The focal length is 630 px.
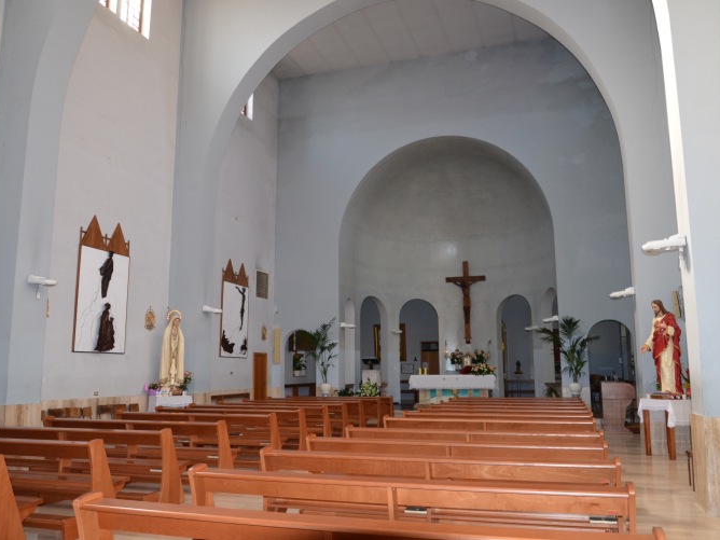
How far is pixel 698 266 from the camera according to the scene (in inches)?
198

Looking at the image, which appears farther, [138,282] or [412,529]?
[138,282]

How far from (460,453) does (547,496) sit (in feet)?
5.96

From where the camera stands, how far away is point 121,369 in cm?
1060

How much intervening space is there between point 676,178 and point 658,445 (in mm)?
4549

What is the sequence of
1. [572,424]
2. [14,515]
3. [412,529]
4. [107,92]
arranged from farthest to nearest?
1. [107,92]
2. [572,424]
3. [14,515]
4. [412,529]

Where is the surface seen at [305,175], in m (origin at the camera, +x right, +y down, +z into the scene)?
(-1.48, -2.59, 17.15)

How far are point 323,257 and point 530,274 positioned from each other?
228 inches

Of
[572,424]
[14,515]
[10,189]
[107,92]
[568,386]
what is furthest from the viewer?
[568,386]

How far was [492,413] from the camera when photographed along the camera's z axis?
23.4 ft

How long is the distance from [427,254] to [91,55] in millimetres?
11385

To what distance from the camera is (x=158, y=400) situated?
10.6m

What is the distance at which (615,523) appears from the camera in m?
2.81

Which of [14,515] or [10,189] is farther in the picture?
[10,189]

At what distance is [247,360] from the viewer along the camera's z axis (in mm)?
15048

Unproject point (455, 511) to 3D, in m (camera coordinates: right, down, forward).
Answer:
(0.49, 1.24, 3.22)

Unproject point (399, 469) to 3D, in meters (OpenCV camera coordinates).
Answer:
(0.21, 1.06, 3.33)

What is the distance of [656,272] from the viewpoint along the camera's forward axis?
9500mm

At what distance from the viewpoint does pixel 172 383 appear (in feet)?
36.0

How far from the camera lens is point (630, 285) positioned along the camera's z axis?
14167mm

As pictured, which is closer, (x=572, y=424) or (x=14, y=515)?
(x=14, y=515)

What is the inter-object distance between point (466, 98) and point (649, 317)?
28.1 ft

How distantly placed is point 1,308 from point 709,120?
8025mm
